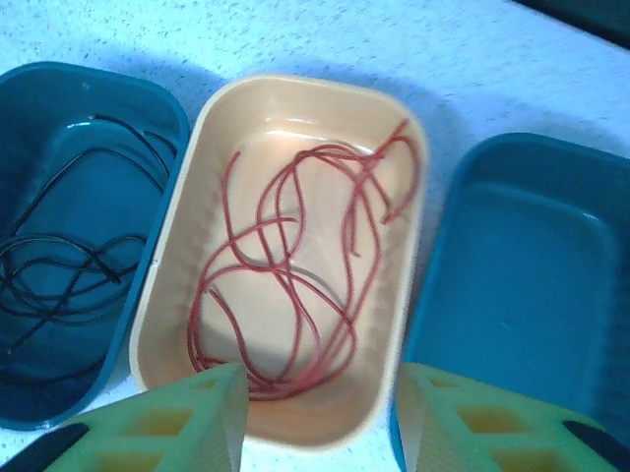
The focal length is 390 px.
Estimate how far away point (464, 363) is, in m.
0.289
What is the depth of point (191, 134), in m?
0.267
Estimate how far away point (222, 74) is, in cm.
35.3
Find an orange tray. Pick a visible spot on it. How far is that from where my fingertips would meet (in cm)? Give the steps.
Where the fingertips would meet: at (322, 382), depth ≈ 9.3 cm
Orange tray: at (256, 108), depth ≈ 30.0 cm
Ahead = object depth - fingertip depth = 30.0 - 9.3 = 20.7 cm
Right of the fingertips ≈ -4.8 cm
Down from the fingertips ≈ -13.7 cm
Distance = sqrt(ahead^2 + right^2 + down^2) = sqrt(20.7^2 + (-4.8)^2 + (-13.7)^2) = 25.3 cm
